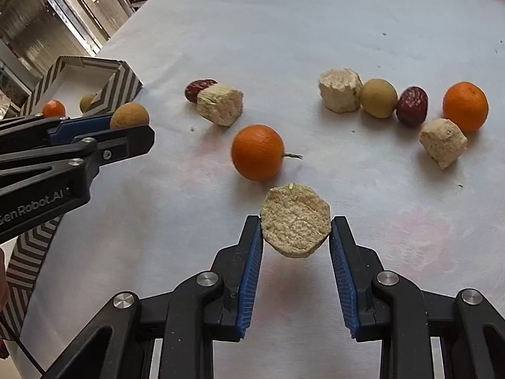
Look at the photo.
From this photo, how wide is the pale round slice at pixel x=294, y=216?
About 3.1 centimetres.
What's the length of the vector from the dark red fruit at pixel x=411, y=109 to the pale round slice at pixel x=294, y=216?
About 9.8 centimetres.
